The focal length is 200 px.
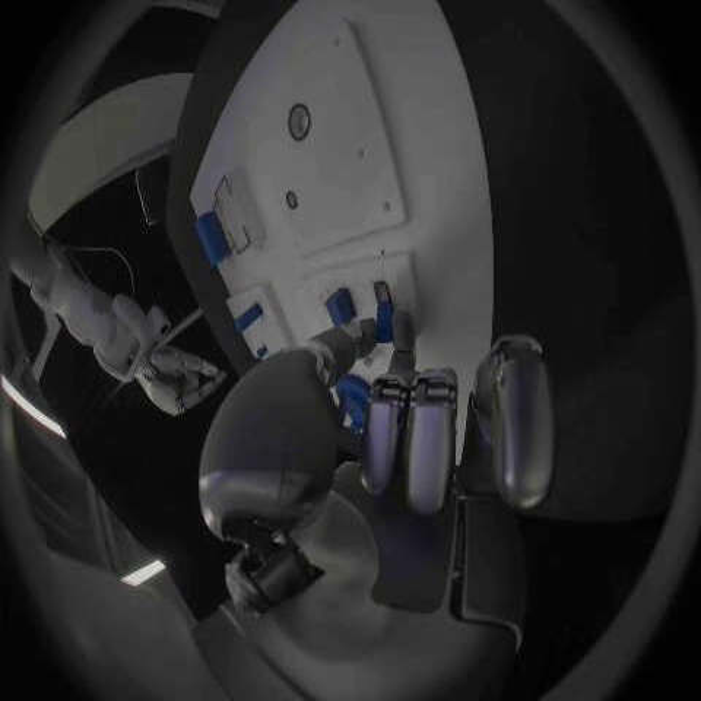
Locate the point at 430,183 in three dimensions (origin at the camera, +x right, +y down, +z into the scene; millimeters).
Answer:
(46, -81, 98)

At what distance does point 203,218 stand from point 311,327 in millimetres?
207

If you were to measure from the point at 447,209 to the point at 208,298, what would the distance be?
0.560m

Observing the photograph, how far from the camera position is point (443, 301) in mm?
133

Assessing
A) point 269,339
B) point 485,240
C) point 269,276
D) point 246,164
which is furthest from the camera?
point 269,339

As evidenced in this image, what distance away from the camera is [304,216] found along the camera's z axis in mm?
148

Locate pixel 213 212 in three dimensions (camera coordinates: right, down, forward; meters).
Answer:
(-0.201, -0.159, 0.216)

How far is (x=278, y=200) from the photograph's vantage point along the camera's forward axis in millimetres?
153

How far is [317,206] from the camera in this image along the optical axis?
0.137 metres

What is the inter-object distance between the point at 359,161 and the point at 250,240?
5.46 inches

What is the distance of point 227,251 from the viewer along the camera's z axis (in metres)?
0.239

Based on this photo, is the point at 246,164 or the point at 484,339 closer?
the point at 484,339

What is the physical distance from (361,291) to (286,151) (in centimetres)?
11.3

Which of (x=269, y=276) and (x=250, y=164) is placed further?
(x=269, y=276)

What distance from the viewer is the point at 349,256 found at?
15.5cm

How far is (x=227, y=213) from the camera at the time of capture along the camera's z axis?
0.604 feet

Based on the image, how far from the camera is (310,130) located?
0.105m

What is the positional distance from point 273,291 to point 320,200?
132 millimetres

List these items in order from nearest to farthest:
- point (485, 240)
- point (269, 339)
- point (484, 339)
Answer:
point (485, 240) < point (484, 339) < point (269, 339)

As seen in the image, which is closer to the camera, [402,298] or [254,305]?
[402,298]

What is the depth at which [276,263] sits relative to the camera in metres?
0.208

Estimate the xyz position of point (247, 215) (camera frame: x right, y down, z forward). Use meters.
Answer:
(-0.113, -0.115, 0.174)

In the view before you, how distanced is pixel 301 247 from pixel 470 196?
13.9cm
